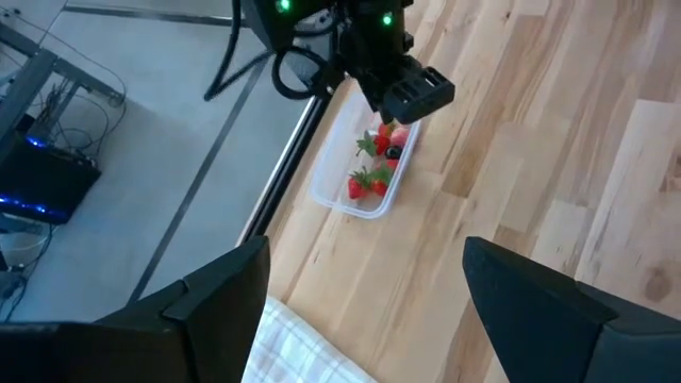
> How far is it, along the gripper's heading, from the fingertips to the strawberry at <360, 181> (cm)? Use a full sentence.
Along where the gripper points, the separation between its tips and the strawberry at <360, 181> is 39.0 centimetres.
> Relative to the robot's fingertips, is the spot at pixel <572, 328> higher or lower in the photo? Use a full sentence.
The spot at pixel <572, 328> is lower in the photo.
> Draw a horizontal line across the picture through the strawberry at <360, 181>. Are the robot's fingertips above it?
No.
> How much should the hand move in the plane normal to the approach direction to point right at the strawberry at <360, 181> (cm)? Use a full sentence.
Aligning the claw with the strawberry at <360, 181> in the gripper's frame takes 1.4 centimetres right and 10.1 centimetres down.
